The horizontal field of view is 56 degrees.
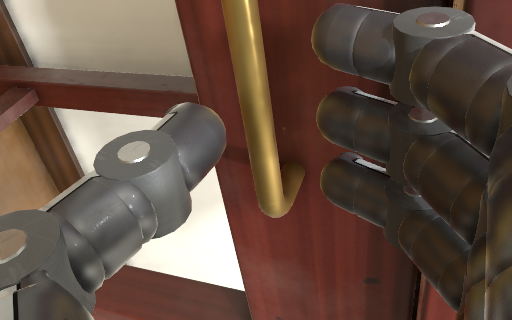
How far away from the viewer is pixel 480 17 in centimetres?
12.0

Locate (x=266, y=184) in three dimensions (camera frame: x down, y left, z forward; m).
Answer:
(0.009, -0.004, 0.167)

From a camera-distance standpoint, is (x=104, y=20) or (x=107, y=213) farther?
(x=104, y=20)

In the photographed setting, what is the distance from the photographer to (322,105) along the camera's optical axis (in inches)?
5.03

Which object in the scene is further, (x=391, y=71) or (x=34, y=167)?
(x=34, y=167)

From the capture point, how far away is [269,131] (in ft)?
0.507

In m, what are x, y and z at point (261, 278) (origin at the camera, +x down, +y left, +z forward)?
(0.065, -0.003, 0.263)

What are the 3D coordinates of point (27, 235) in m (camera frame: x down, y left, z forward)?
(0.015, 0.044, 0.093)

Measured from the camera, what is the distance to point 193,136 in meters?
0.120

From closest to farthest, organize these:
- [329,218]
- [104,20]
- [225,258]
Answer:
[329,218] < [104,20] < [225,258]

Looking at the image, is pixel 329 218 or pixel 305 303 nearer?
pixel 329 218

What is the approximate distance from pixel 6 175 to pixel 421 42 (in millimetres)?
881

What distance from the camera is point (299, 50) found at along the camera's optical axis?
167 millimetres

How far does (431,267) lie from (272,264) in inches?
5.73

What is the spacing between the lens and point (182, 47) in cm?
64.9

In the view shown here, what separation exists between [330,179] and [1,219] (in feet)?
0.278

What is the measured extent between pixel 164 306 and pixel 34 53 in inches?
22.16

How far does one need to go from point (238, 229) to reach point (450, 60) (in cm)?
17.0

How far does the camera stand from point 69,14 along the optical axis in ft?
2.227

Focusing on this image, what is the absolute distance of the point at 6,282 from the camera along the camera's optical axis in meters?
0.084

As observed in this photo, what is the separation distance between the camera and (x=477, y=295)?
7.7 centimetres

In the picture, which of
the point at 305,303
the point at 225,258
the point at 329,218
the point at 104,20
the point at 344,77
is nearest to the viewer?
the point at 344,77

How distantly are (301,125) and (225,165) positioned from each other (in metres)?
0.046
